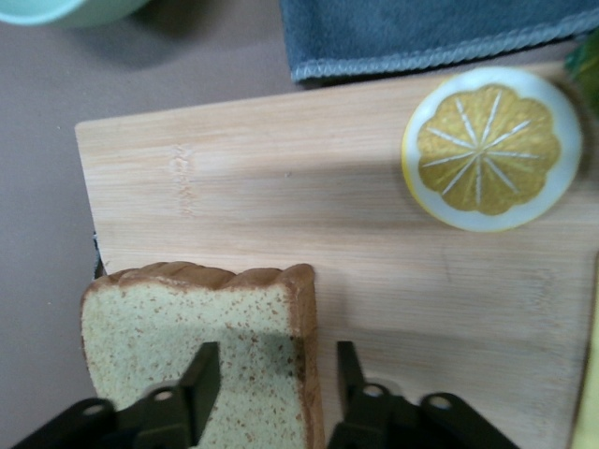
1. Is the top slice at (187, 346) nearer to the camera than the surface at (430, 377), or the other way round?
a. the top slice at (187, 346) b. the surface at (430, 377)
b
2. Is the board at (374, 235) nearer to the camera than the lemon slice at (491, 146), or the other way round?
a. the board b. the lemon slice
b
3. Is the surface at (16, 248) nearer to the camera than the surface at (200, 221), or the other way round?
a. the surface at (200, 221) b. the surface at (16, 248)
a
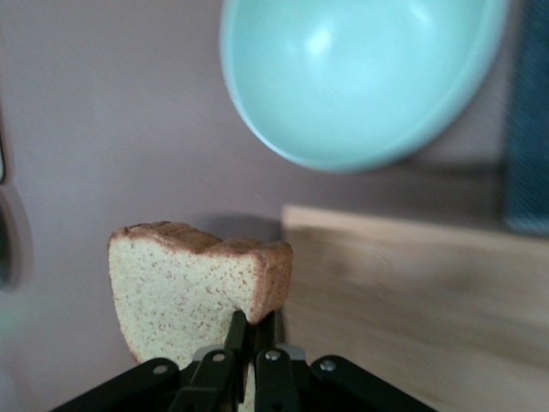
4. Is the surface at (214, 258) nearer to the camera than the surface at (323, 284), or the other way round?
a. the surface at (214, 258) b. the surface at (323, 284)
a
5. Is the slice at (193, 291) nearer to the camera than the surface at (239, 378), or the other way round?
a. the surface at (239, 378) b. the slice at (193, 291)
a
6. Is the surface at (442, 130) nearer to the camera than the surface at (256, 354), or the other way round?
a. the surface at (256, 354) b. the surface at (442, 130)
a
